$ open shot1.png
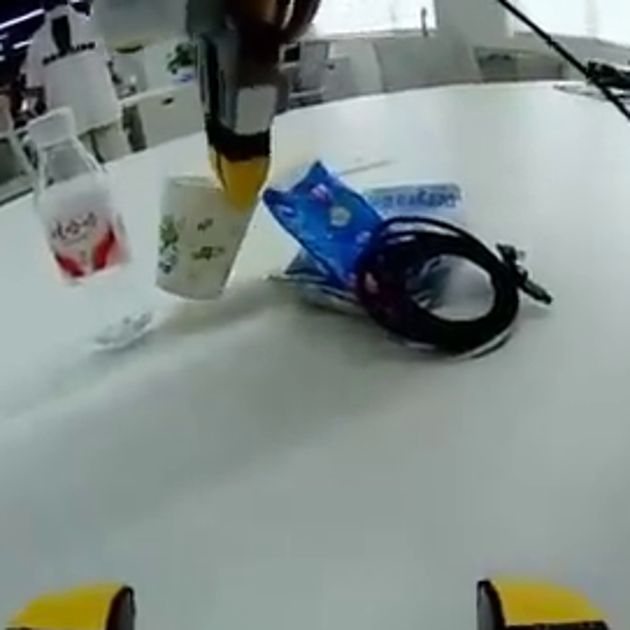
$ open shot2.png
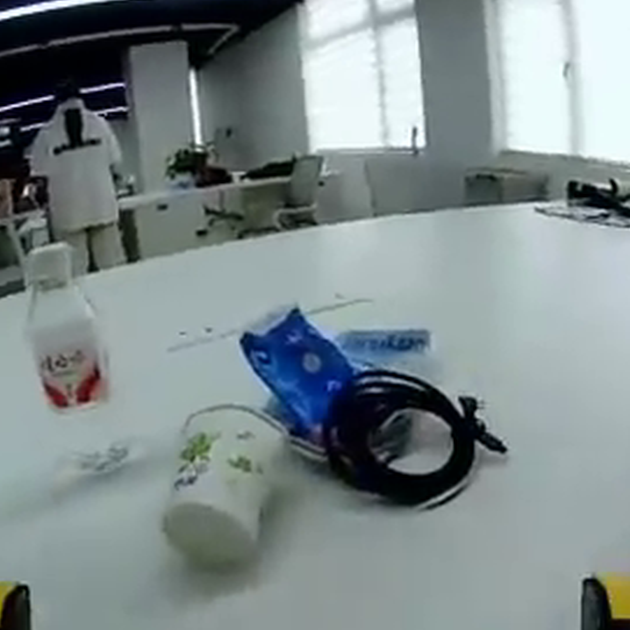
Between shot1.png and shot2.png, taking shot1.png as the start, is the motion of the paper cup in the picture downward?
yes
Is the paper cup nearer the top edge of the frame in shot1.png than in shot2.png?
yes
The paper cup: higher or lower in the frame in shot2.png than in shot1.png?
lower
